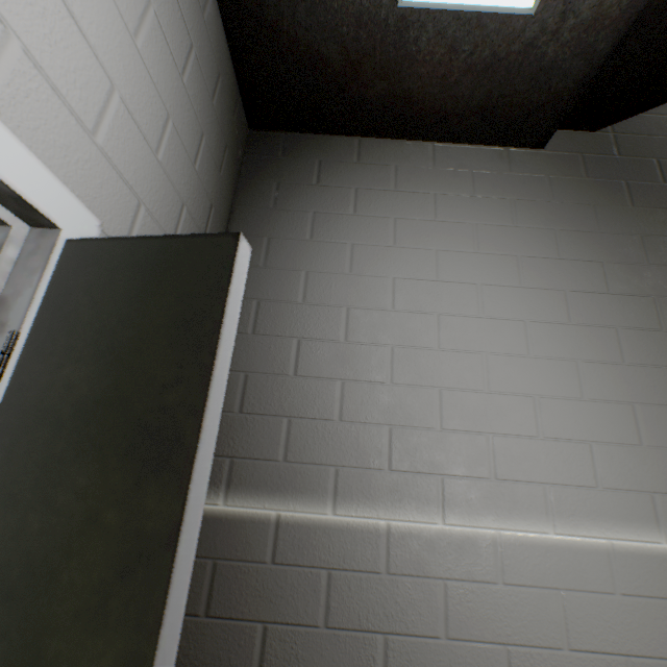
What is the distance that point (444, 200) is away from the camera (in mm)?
1688

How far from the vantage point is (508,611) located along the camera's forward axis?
1.13 meters

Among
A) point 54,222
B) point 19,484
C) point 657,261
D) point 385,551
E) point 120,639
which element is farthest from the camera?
point 657,261

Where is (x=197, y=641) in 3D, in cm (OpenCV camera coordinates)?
(-45, 101, 109)

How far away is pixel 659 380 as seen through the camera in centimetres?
139

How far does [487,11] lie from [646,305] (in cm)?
139

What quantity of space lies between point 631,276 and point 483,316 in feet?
2.46

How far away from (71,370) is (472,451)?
1287mm

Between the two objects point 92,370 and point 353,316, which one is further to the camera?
point 353,316

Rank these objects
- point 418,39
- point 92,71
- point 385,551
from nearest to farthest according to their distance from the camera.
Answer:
point 92,71 → point 385,551 → point 418,39

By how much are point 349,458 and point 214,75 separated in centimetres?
160

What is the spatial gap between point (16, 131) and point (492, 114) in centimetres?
186

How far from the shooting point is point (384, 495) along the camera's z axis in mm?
1240

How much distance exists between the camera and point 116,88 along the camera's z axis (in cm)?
80

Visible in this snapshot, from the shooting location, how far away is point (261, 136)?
1.82 meters

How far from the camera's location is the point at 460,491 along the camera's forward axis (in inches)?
49.1

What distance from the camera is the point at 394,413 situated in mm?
1340

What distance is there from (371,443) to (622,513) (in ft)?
3.12

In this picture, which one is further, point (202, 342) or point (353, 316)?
point (353, 316)

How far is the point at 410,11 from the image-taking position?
1.29 meters

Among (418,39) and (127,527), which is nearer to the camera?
(127,527)

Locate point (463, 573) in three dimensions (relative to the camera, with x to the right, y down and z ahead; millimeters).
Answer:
(452, 837, 1162)

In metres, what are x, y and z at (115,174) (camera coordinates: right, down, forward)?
(-0.54, -0.39, 0.82)
